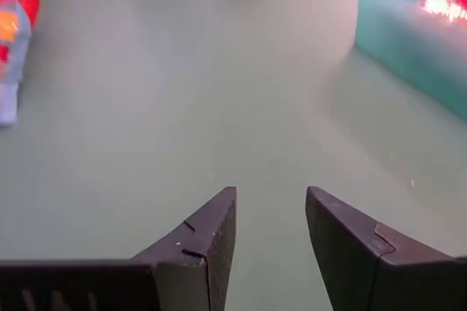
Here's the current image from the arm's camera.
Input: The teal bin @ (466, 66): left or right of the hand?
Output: right
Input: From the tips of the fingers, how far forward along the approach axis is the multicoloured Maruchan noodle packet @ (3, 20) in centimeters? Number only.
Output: 19.3
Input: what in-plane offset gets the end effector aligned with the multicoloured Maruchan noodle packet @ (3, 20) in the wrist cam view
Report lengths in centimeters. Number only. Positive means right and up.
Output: -24.1, +8.2
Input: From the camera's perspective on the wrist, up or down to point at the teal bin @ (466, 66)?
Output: up
